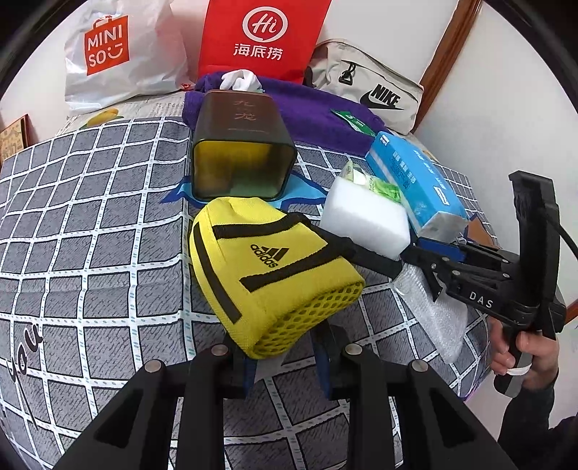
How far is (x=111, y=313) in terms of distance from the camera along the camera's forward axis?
0.341ft

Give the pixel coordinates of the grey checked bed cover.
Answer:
(90,253)

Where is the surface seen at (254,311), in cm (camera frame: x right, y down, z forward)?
(-1.1, 2.2, 7.7)

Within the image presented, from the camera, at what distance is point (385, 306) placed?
168mm

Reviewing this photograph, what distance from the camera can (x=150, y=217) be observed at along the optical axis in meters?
0.15

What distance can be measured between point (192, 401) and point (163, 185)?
18.1cm

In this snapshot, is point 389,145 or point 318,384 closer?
point 318,384

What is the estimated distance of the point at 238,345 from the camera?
79mm

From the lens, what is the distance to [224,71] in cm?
31.9

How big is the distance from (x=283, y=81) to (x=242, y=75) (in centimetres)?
10.7

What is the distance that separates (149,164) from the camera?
0.18 metres

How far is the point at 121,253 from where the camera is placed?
0.13 meters

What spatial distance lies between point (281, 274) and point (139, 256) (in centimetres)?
10.9

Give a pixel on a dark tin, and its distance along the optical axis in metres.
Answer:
(242, 152), 0.148 metres

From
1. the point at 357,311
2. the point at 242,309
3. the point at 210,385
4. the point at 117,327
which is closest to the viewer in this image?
the point at 210,385

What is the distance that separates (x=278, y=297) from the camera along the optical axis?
0.264 feet

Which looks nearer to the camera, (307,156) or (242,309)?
(242,309)

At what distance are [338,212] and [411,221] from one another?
4.44 inches

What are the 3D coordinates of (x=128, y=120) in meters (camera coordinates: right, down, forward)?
(-0.199, -0.166, 0.192)
